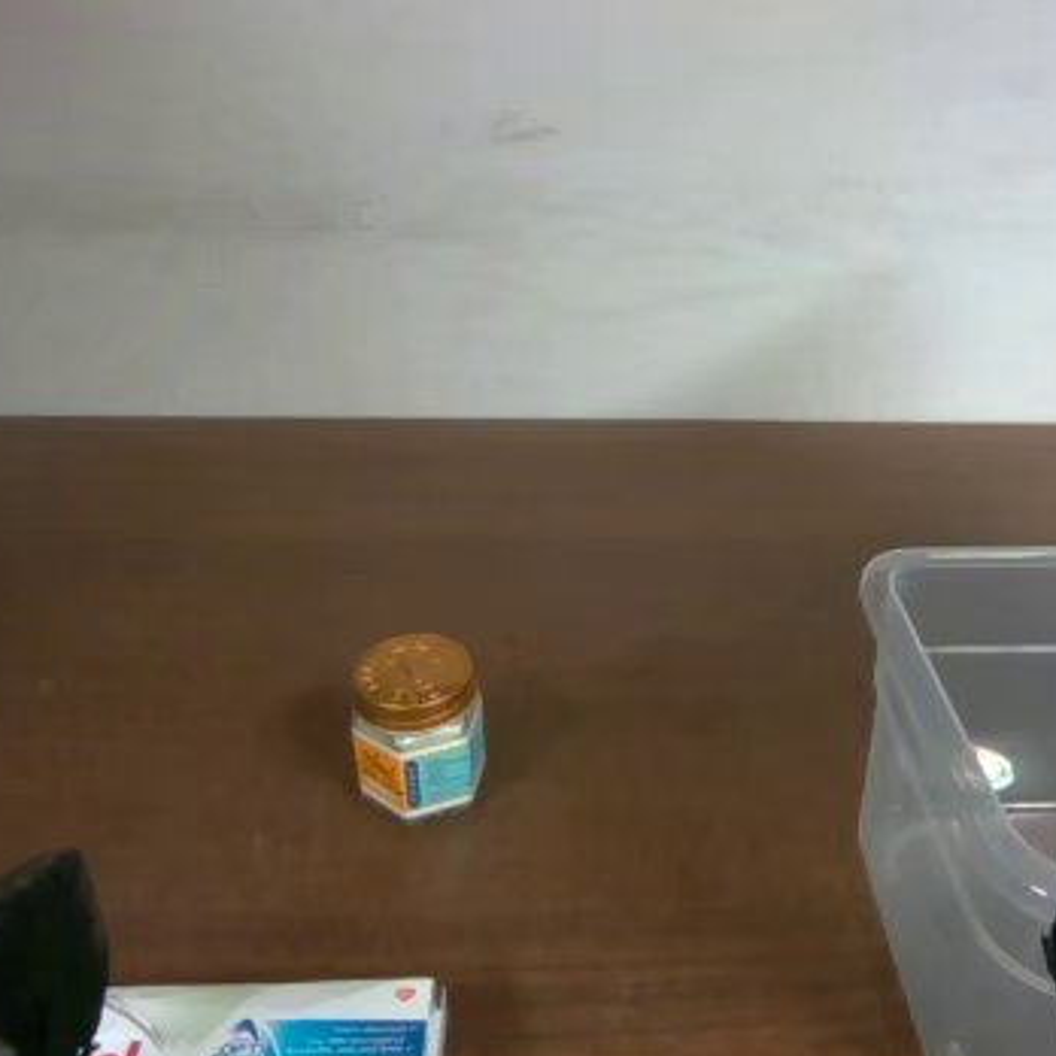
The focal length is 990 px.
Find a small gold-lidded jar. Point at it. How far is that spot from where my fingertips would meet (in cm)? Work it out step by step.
Where the fingertips would meet: at (581, 897), depth ≈ 9.5 cm
Small gold-lidded jar: at (420, 702), depth ≈ 31.8 cm
Forward = object depth − fingertip depth = 31.8 − 9.5 = 22.3 cm
Right of the fingertips ≈ -5.4 cm
Down from the fingertips ≈ 1.6 cm
Straight-line distance = √(forward² + right² + down²) = √(22.3² + (-5.4)² + 1.6²) = 23.0 cm
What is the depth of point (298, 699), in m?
0.39
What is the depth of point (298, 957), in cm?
28.9
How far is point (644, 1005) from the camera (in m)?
0.28
